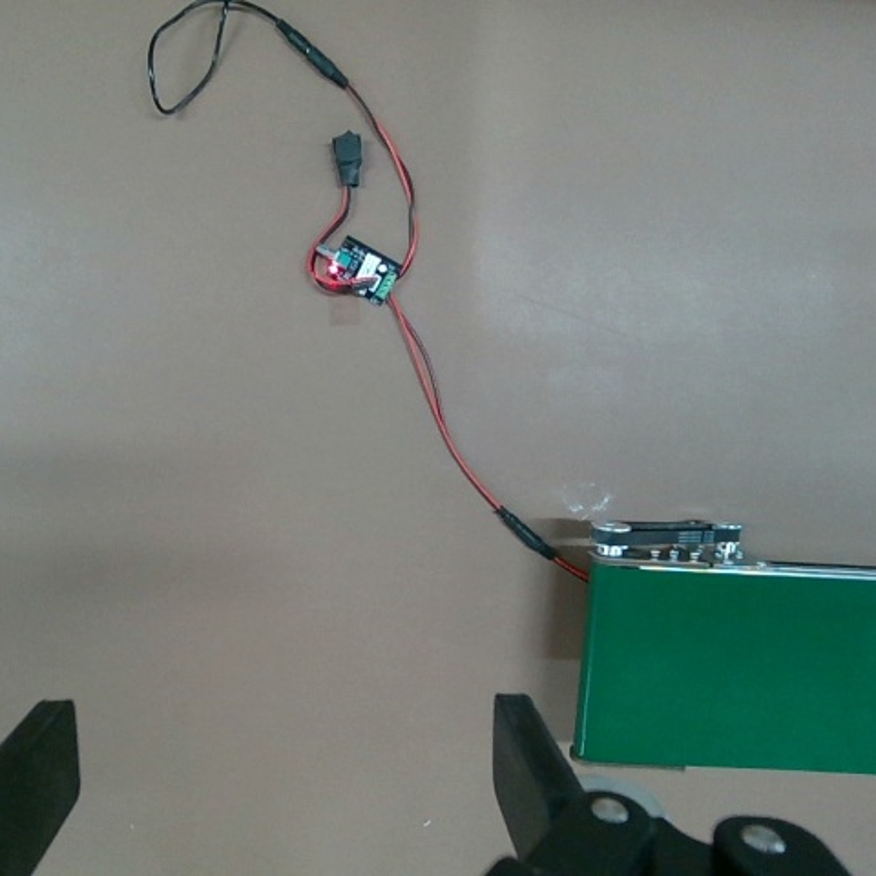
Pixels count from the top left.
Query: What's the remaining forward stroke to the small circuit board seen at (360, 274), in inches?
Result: 15.4 inches
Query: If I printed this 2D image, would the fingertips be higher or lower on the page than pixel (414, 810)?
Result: higher
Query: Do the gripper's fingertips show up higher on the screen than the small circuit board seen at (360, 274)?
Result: no
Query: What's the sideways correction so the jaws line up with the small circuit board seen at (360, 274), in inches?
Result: right by 1.2 inches
